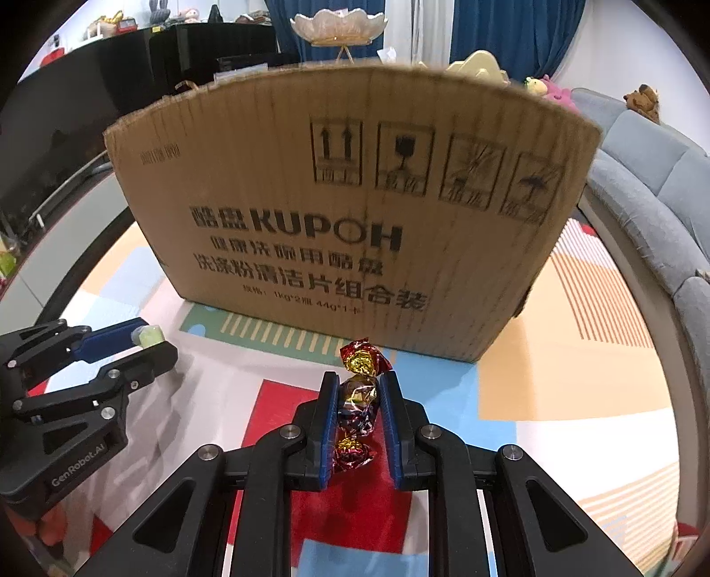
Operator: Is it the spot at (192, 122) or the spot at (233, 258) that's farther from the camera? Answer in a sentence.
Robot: It's the spot at (233, 258).
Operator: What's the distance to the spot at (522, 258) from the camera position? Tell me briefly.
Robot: Around 9.3 centimeters.
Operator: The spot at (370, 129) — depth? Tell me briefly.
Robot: Maybe 7.2 centimeters.
